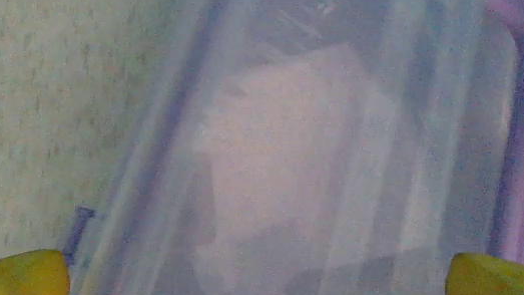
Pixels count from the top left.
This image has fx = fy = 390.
Do you need to move left to be aligned with the lid located at x=338, y=139?
No.

